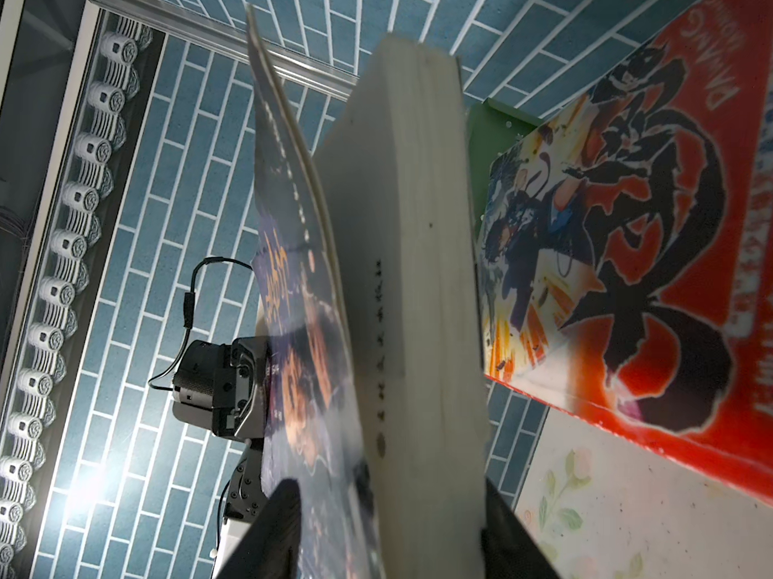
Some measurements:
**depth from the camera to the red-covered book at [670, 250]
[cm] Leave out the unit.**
12.3

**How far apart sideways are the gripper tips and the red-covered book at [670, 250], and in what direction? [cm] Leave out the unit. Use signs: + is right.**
+9.8

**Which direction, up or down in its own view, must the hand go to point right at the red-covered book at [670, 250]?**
up

